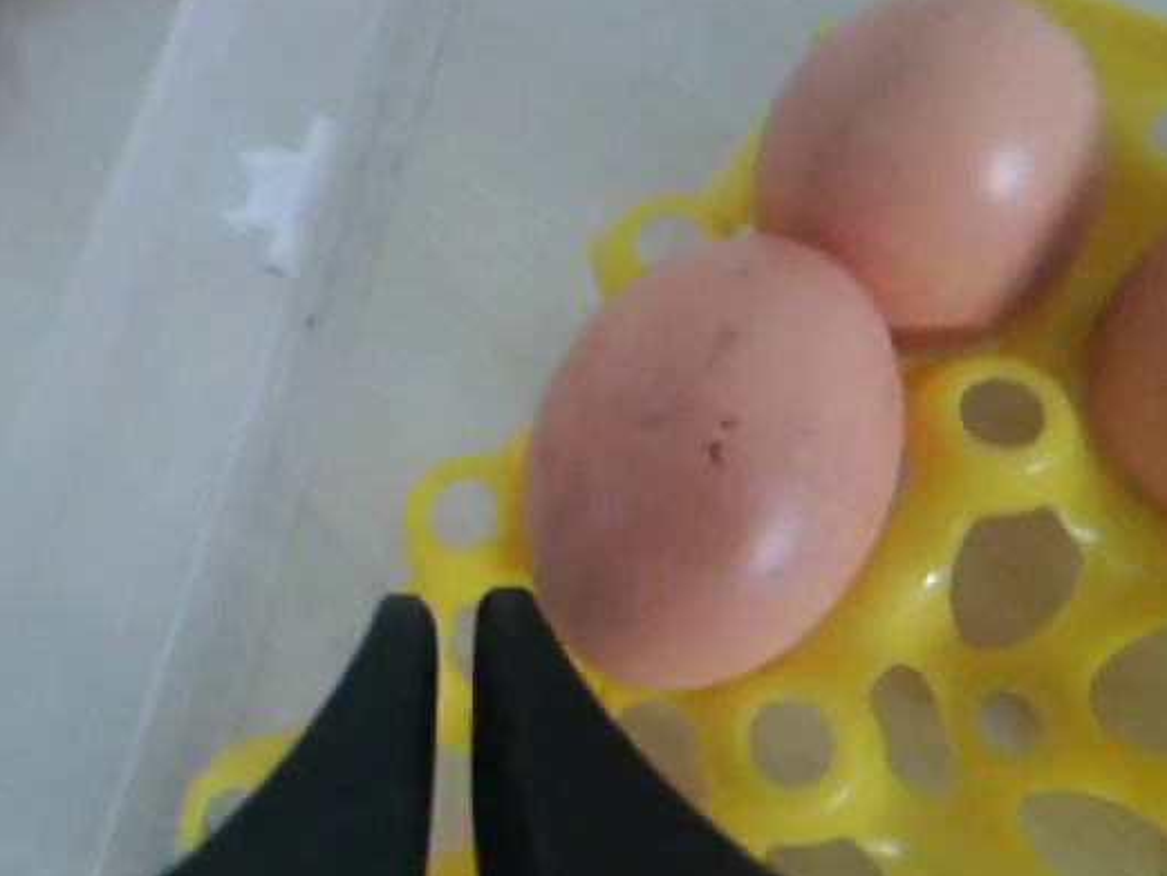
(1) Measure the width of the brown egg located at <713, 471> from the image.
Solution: ~42 mm
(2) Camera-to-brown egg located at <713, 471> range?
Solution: ~120 mm
